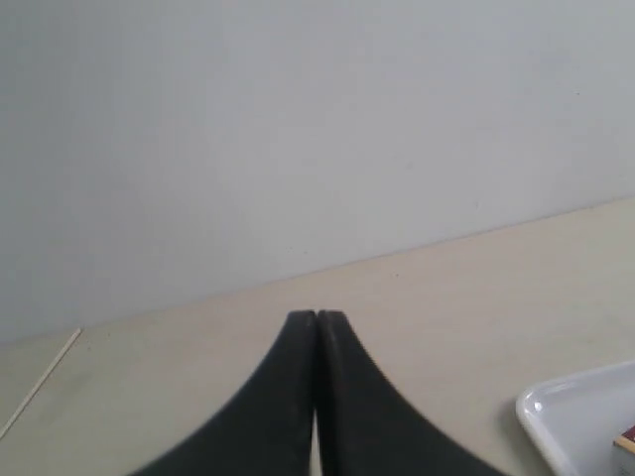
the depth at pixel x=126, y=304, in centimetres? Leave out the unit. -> 68.7
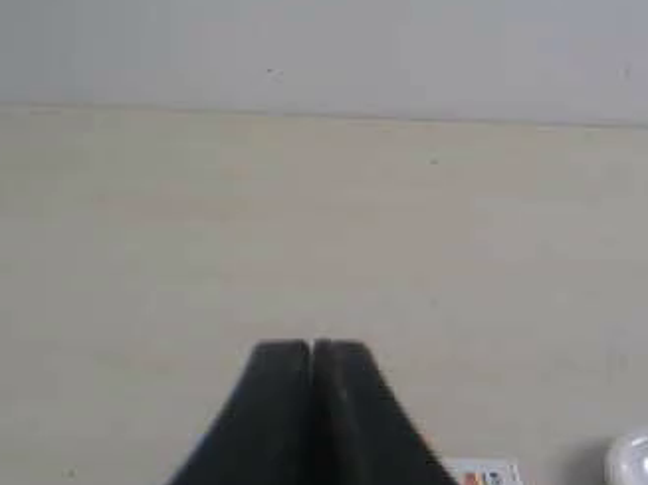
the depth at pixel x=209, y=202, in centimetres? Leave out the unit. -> 58.1
